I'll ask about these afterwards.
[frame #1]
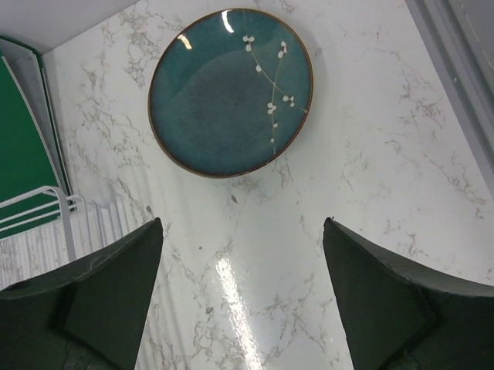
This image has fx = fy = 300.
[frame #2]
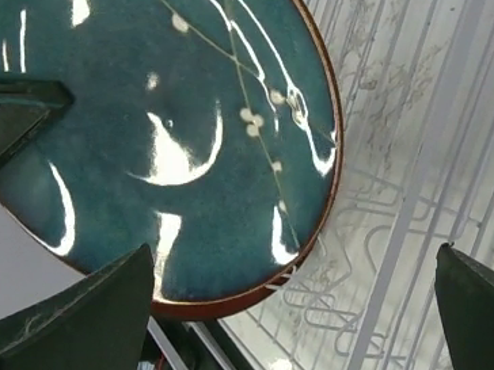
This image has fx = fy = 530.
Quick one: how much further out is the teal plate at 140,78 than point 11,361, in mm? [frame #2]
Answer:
192 mm
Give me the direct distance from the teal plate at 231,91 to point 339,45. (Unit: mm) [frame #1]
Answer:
147 mm
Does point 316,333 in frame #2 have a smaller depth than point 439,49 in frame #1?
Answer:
no
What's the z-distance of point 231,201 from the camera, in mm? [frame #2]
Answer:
271 mm
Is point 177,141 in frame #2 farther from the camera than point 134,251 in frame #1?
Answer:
yes
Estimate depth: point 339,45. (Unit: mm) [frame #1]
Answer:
376 mm
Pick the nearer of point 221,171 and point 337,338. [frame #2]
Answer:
point 221,171
